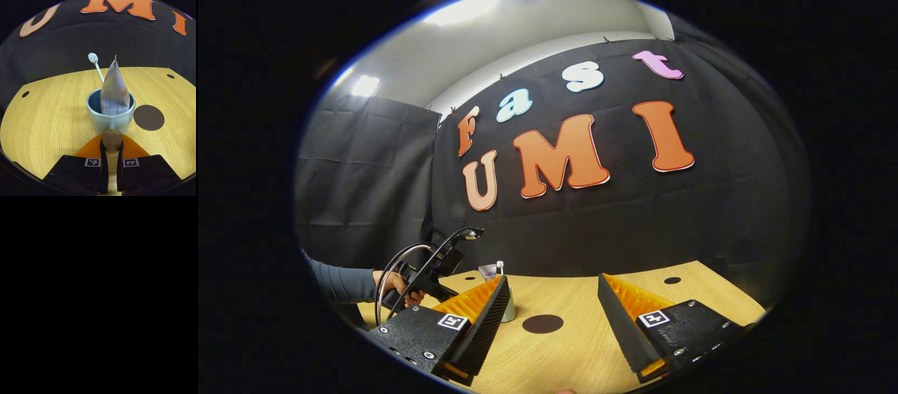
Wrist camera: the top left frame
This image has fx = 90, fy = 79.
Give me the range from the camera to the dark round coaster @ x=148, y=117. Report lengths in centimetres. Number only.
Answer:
24.8
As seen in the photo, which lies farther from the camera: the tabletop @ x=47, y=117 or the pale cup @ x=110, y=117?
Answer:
tabletop
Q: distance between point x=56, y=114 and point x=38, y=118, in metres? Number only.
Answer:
0.091
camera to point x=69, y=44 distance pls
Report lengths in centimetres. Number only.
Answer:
39.7
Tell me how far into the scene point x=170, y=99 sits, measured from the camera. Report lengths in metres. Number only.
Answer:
0.295
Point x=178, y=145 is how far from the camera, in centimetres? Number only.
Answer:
14.1
